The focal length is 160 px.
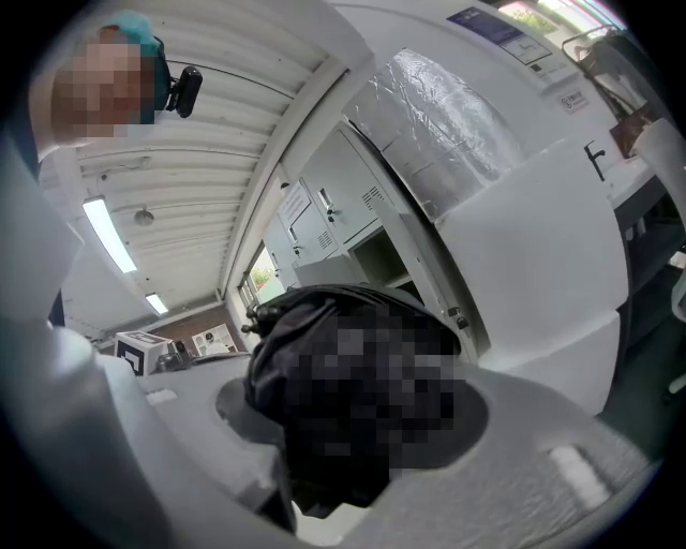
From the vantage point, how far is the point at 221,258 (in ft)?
9.121

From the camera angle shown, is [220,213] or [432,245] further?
[220,213]

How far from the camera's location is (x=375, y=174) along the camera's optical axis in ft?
1.701

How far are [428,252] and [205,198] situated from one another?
7.495 ft

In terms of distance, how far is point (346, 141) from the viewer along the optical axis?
540mm

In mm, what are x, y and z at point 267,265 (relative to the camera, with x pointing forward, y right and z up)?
(2659, -1351, 111)

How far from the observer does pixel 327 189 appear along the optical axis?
65.1 centimetres

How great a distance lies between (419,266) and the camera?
29.8 cm

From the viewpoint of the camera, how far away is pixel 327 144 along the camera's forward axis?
1.941 ft

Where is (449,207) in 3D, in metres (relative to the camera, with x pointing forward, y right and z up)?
(0.474, 0.354, 0.218)

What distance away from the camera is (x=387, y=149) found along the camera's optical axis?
0.518m

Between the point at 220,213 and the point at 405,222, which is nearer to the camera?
the point at 405,222

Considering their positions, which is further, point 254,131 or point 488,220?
point 254,131

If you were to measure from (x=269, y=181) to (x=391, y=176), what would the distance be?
158.3 centimetres

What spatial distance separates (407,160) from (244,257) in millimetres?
3025

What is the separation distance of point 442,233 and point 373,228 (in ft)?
0.803

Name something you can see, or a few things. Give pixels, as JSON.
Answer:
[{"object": "umbrella", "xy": [312, 321]}]

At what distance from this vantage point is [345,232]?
0.655 metres
